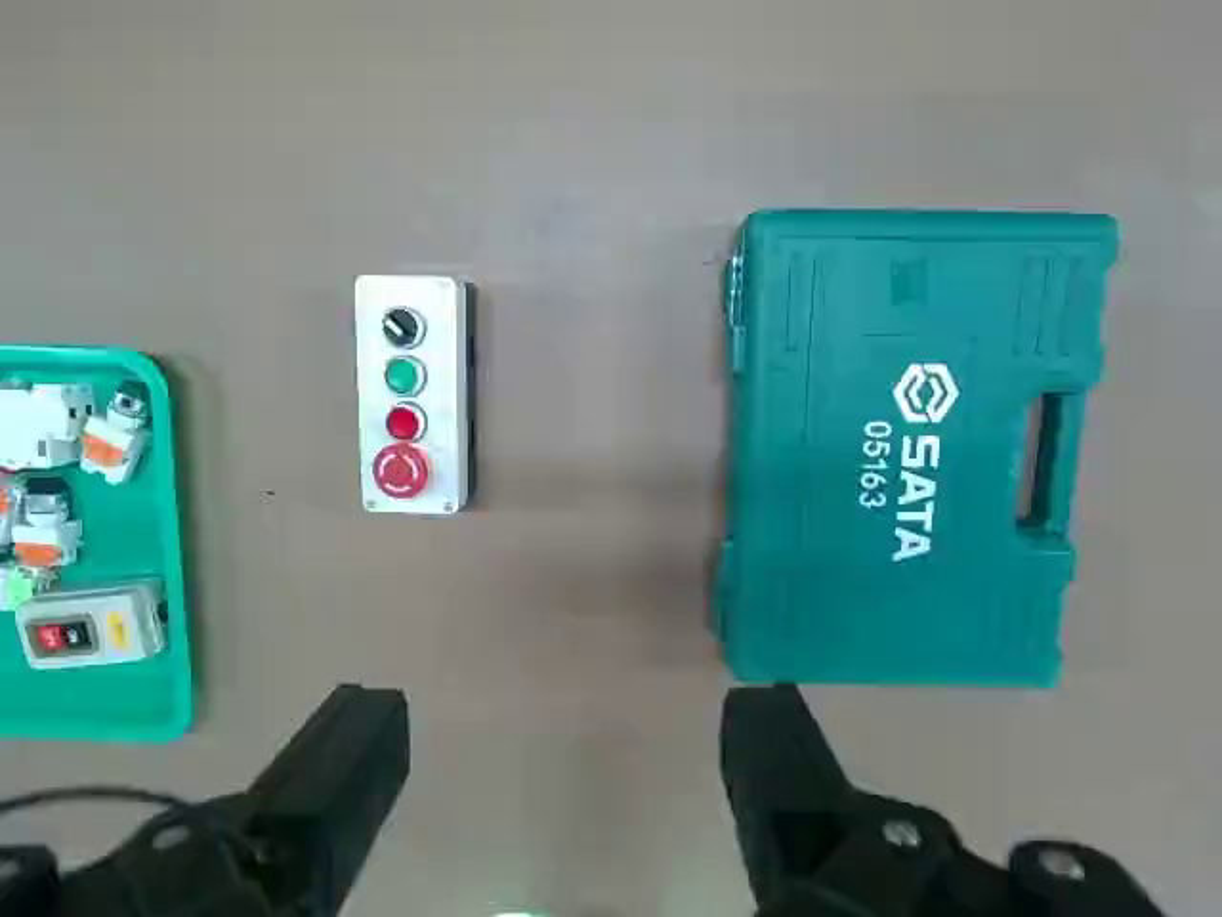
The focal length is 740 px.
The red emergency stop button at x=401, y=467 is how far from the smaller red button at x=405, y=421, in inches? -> Approximately 1.3 inches.
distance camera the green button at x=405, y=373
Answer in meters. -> It's roughly 0.515 meters from the lens.
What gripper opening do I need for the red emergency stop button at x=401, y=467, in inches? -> Roughly 1.5 inches.
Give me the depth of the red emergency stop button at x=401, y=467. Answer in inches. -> It's 20.3 inches away.
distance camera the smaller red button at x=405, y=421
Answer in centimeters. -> About 52.0 centimeters.
